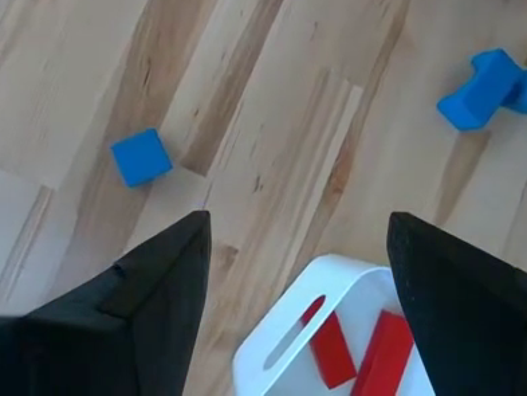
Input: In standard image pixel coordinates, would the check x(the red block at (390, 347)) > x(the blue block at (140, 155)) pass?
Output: yes
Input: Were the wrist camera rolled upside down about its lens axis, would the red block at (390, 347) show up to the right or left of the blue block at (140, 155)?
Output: left
